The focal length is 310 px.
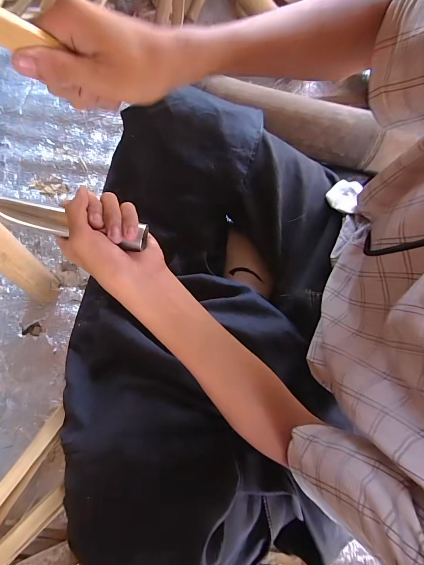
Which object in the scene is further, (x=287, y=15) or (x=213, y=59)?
(x=287, y=15)

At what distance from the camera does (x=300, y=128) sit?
24.24 inches

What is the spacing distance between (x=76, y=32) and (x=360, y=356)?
1.275 feet

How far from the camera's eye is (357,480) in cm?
27.7

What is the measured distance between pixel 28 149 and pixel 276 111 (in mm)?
552

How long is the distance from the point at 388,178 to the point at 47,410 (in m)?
0.62

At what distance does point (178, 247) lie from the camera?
489mm

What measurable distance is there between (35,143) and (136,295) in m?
0.61

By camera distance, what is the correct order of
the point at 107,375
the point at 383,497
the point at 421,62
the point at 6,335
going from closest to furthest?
the point at 383,497 → the point at 421,62 → the point at 107,375 → the point at 6,335

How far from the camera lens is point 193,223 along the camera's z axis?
49.9 cm

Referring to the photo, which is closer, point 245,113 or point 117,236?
point 117,236

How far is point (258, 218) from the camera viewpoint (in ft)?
1.65

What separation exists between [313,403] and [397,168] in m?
0.29

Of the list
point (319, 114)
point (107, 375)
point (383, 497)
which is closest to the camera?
point (383, 497)

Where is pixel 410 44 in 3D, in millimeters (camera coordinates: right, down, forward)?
(172, -217, 306)

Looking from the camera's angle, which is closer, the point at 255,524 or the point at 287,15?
the point at 287,15

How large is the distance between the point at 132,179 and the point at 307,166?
30.7cm

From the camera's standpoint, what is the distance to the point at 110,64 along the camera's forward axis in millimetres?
221

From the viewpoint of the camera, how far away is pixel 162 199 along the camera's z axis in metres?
0.51

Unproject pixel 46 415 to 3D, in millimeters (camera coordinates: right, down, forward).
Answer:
(-311, 245, 526)

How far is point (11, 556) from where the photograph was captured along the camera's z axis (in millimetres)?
410

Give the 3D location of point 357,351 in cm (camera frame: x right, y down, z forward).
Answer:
(14.7, 7.2, 35.8)

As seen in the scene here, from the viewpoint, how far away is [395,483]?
0.25m
